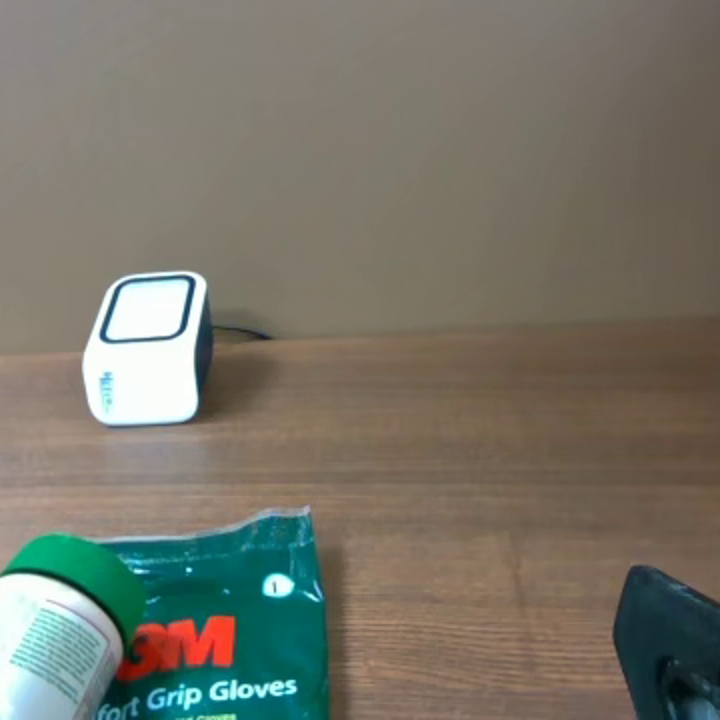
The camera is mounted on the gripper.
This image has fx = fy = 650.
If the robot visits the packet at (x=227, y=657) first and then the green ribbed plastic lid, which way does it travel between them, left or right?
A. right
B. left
B

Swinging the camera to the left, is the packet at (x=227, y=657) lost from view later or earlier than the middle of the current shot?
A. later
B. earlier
A

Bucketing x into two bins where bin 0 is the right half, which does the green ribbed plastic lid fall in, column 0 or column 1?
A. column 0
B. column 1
B

